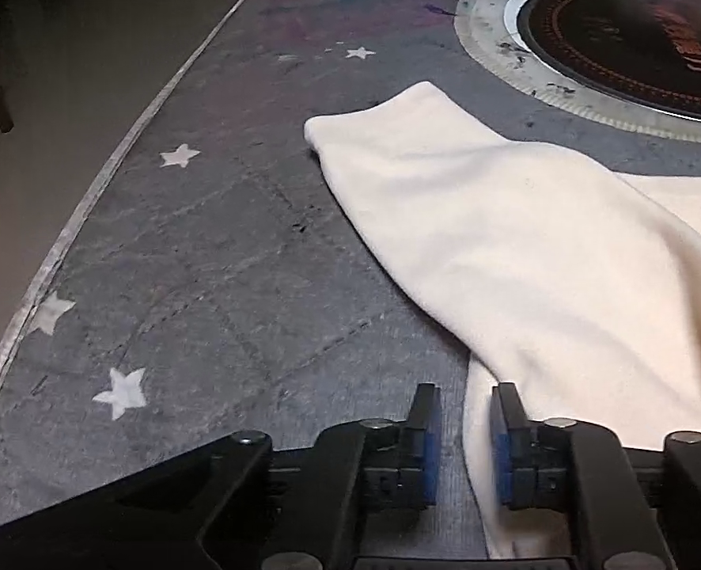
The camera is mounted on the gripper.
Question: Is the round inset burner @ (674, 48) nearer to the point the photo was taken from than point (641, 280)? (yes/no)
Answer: no

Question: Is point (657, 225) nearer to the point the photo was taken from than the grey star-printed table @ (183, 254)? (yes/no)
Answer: yes

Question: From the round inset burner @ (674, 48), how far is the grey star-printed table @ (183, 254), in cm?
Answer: 32.4

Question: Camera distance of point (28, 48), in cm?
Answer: 244.7

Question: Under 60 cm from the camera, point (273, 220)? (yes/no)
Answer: yes

